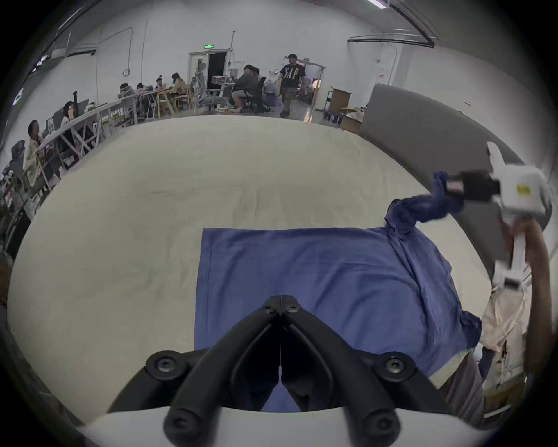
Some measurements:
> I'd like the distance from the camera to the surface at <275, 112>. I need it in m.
4.00 meters
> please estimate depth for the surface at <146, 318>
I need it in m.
0.15 meters
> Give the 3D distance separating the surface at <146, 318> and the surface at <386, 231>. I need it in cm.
50 centimeters
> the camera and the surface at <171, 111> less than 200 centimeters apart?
no
